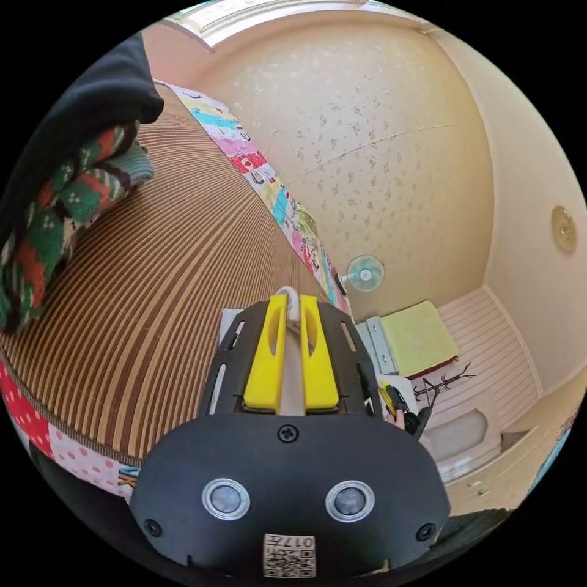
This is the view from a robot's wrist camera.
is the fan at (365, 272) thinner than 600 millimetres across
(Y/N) Y.
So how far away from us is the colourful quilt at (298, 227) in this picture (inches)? About 45.4 inches.
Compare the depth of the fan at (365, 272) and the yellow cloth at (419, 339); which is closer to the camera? The fan.
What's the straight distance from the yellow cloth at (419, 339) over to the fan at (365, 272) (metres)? About 1.401 metres.
